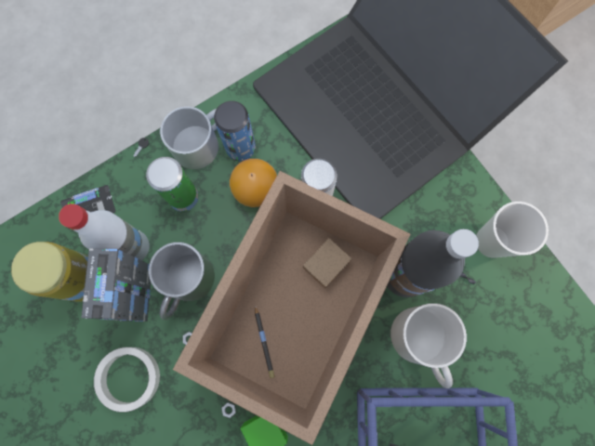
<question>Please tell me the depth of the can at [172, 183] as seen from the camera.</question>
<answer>726 millimeters</answer>
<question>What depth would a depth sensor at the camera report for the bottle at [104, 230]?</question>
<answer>677 millimeters</answer>
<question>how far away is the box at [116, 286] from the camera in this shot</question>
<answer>672 millimeters</answer>
